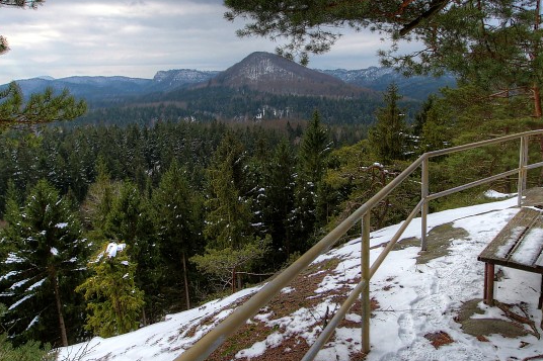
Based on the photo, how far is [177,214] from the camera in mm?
30553

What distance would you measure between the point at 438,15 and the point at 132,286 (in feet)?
58.3

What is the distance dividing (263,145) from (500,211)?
39809 mm

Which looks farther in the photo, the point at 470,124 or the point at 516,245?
the point at 470,124

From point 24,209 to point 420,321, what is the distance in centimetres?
2228

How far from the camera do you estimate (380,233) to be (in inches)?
278

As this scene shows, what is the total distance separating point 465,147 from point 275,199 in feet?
102

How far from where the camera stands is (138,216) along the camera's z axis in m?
27.9

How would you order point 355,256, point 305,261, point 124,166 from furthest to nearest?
point 124,166
point 355,256
point 305,261

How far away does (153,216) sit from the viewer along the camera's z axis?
104ft

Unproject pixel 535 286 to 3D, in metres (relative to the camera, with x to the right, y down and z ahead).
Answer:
(2.59, 1.04, 3.68)

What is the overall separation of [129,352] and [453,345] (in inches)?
193

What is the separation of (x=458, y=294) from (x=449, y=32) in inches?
133

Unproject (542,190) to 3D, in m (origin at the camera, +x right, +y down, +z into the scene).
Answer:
(4.84, 0.18, 6.65)

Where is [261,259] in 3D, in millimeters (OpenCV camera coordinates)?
(-588, 5995, 30351)

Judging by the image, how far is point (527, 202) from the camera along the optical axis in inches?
234

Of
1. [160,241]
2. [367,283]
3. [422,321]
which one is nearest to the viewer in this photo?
[367,283]

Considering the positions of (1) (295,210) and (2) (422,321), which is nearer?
(2) (422,321)

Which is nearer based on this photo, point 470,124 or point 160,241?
point 470,124

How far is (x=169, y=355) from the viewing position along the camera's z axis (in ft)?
16.4

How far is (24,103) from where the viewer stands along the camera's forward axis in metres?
4.80

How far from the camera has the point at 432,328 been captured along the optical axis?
3184 millimetres

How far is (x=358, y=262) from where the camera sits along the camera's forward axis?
5.11m
